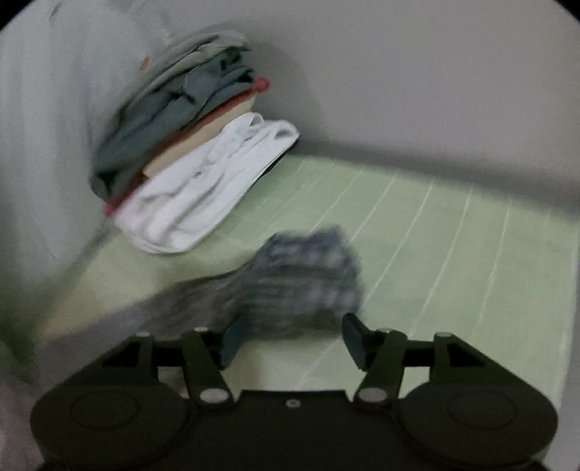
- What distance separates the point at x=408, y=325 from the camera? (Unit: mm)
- about 185 millimetres
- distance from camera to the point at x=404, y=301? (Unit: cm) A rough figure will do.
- about 20 centimetres
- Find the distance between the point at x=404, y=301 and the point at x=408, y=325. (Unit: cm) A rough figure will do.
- about 2 centimetres
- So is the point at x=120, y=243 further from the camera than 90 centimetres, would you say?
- no
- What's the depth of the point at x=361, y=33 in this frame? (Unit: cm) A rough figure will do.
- about 25 centimetres
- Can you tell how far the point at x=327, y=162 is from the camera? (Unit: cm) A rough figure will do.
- about 38 centimetres
